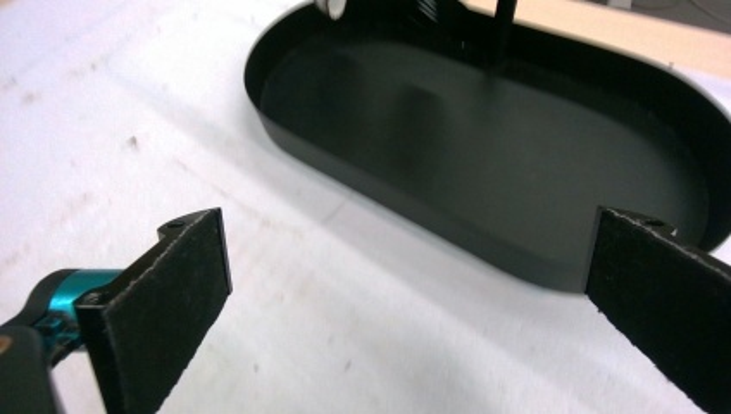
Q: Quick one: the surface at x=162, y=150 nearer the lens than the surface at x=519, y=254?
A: no
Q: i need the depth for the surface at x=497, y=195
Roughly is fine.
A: 21 cm
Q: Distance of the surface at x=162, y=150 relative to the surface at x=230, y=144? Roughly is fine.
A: 5 cm
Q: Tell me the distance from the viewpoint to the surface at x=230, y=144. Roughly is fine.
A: 26 cm
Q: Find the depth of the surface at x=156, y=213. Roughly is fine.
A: 23 cm
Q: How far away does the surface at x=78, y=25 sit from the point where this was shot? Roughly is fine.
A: 36 cm
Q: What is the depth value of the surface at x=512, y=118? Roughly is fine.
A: 24 cm
